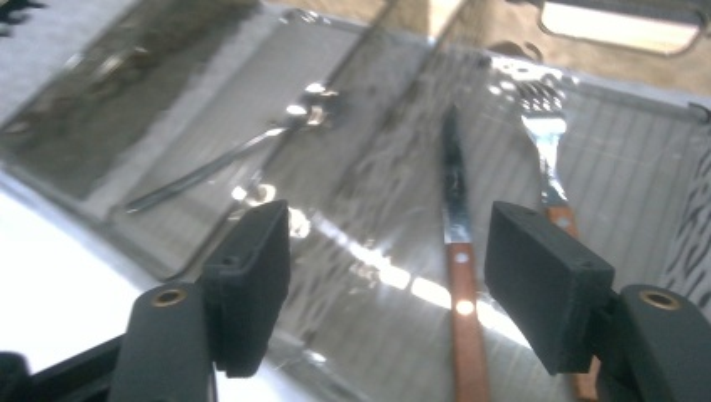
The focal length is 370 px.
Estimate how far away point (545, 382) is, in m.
0.18
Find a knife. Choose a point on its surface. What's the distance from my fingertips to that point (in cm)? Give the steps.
Where the fingertips would meet: pixel (383, 222), depth ≈ 11.2 cm
Knife: pixel (467, 339), depth ≈ 18.9 cm
Forward = object depth − fingertip depth = 18.9 − 11.2 = 7.7 cm
Right of the fingertips ≈ 4.9 cm
Down from the fingertips ≈ 6.5 cm
Straight-line distance = √(forward² + right² + down²) = √(7.7² + 4.9² + 6.5²) = 11.2 cm
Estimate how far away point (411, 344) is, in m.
0.20
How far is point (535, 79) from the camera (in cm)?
27.2
